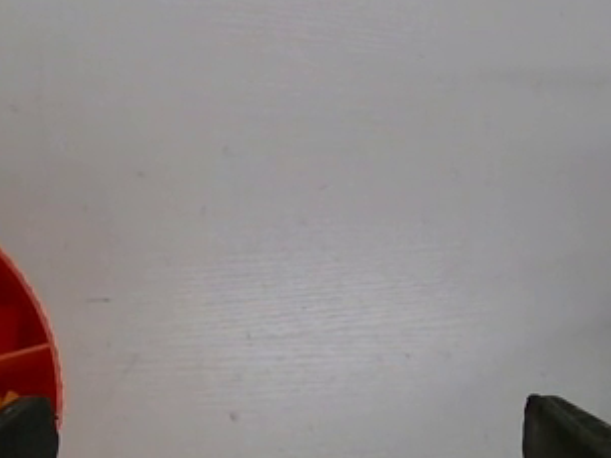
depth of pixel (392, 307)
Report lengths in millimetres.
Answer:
406 millimetres
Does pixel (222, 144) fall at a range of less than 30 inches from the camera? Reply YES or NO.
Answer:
YES
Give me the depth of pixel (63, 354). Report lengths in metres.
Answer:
0.351 metres
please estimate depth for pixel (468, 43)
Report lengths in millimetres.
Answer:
467 millimetres
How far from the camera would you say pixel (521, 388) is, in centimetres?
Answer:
41.5 centimetres
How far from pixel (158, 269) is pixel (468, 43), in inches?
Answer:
8.9 inches
